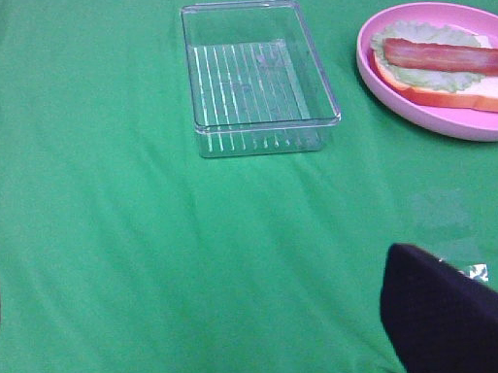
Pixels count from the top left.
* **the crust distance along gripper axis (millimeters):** 370
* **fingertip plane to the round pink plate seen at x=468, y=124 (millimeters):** 325
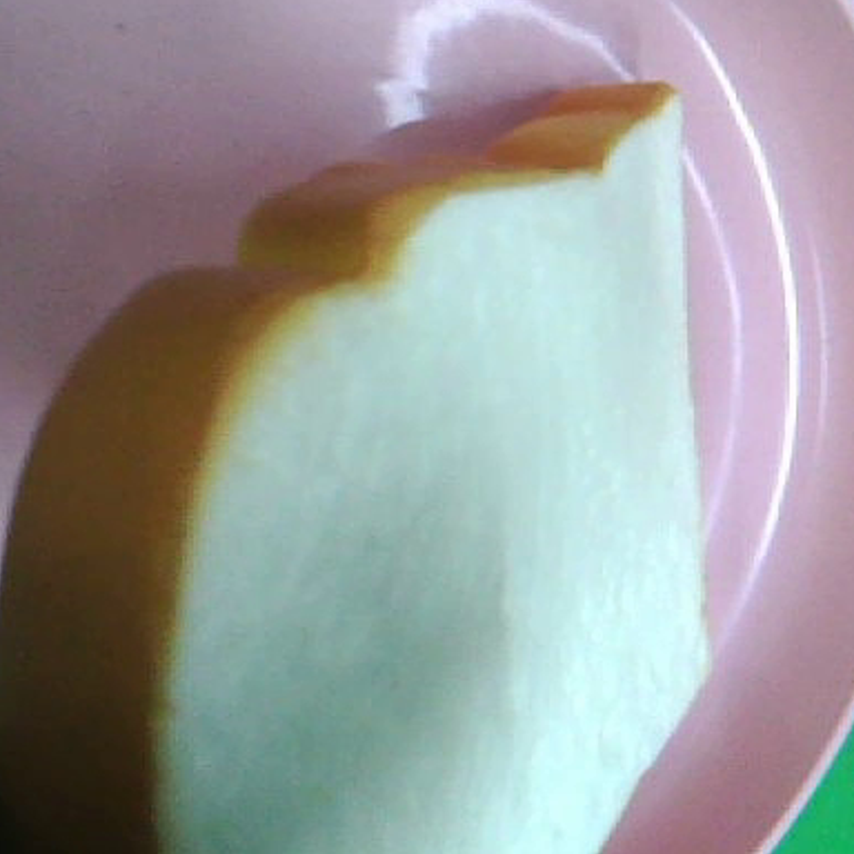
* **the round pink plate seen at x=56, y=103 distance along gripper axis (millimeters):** 41
